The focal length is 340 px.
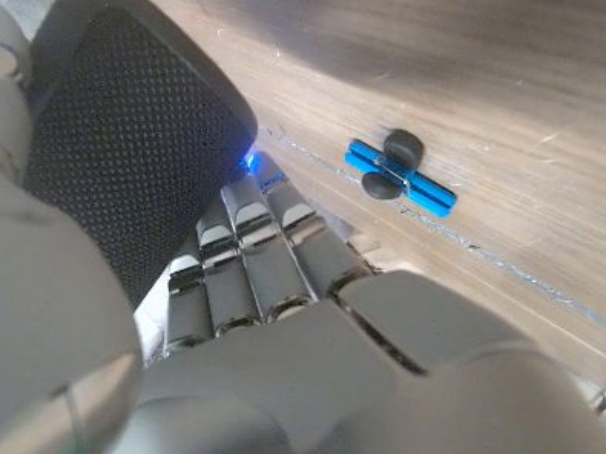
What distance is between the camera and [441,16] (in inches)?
4.94

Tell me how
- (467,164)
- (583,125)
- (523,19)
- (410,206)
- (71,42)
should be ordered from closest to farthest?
(71,42) < (523,19) < (583,125) < (467,164) < (410,206)

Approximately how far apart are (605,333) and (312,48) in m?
0.285

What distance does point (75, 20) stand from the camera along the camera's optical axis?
0.272 feet

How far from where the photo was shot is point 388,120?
20.9cm

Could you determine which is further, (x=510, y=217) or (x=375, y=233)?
(x=375, y=233)

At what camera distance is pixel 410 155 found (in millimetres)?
211

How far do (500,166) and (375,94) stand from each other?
6.5 cm

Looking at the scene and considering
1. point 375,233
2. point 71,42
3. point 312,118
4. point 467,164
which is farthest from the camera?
point 375,233

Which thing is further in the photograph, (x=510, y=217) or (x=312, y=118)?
(x=312, y=118)

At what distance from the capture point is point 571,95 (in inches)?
4.97

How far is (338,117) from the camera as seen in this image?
9.77 inches

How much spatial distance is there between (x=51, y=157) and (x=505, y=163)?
0.612ft

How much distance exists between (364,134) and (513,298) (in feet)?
0.756

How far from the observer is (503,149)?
17.1cm

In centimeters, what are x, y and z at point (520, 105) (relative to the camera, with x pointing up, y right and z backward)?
(3.9, 7.3, -14.2)

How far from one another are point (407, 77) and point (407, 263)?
423mm

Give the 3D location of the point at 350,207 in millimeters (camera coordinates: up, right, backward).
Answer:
(23, 58, -488)

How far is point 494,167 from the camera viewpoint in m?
0.188

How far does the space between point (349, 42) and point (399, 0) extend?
39 mm

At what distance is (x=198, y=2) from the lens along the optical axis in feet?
0.713

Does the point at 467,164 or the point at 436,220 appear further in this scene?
the point at 436,220

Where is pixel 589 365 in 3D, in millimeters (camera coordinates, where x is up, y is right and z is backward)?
(-127, 272, -403)
